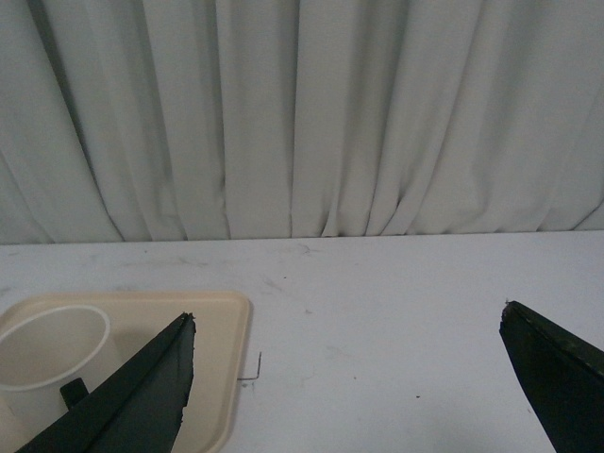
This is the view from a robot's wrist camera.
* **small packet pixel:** Not in view.
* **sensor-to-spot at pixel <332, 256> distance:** 57.6 centimeters.
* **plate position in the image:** <227, 369>
